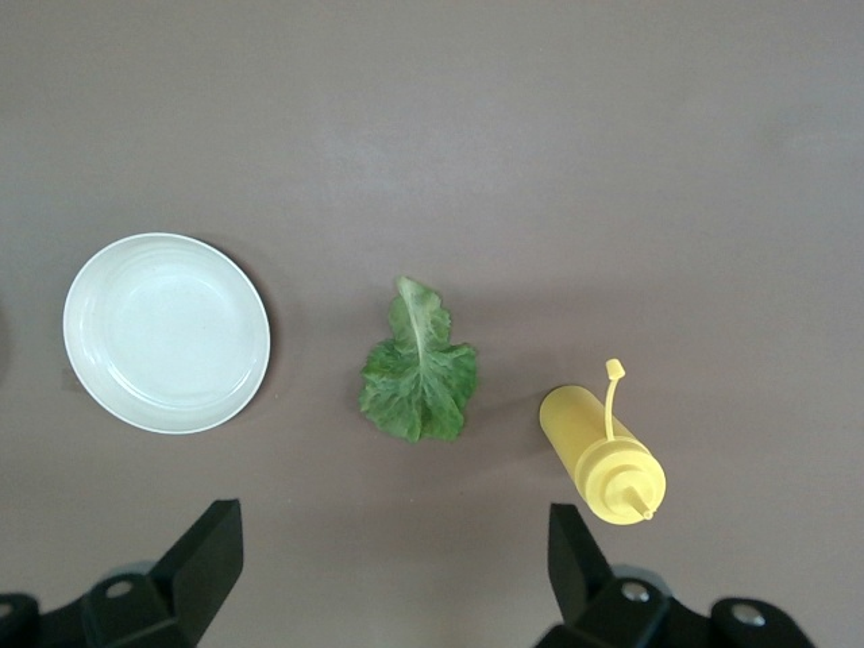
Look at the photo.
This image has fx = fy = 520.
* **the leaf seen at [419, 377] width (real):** 11.0 centimeters.
